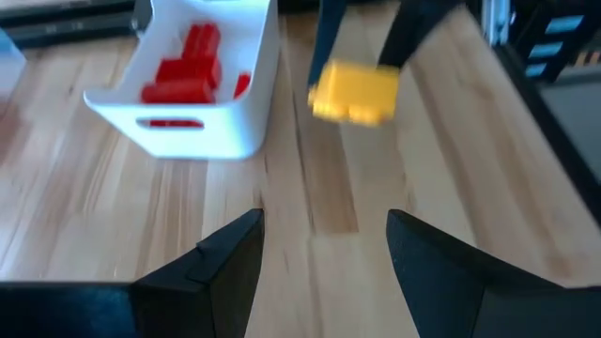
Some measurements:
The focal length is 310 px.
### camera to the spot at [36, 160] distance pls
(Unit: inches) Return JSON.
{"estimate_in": 12.8}

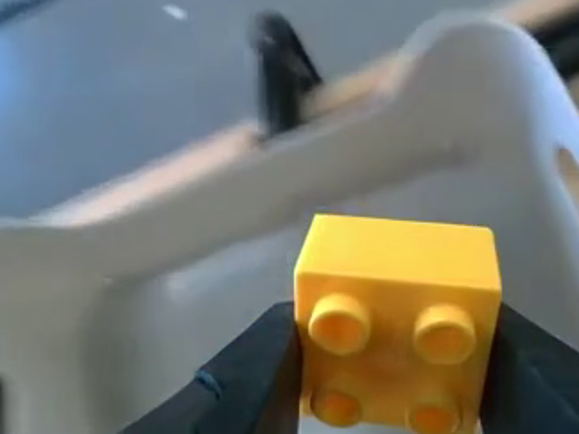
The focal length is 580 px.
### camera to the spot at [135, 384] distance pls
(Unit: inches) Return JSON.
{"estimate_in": 9.6}

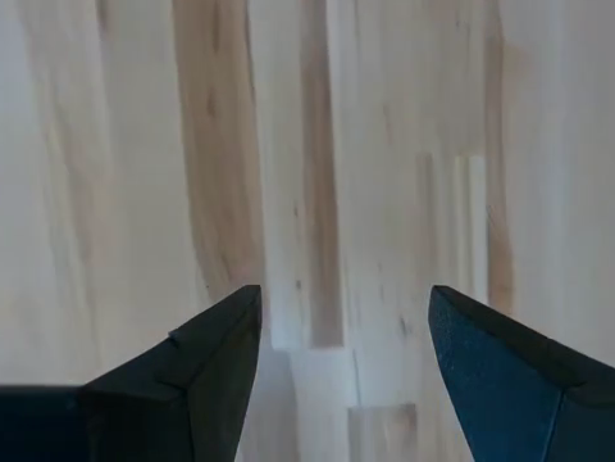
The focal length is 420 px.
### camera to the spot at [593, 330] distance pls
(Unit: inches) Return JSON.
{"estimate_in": 10.1}

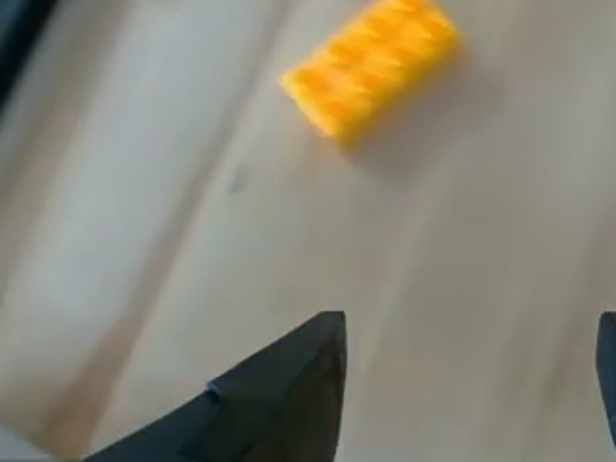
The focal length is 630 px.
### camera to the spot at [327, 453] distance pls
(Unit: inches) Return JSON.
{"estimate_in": 3.7}

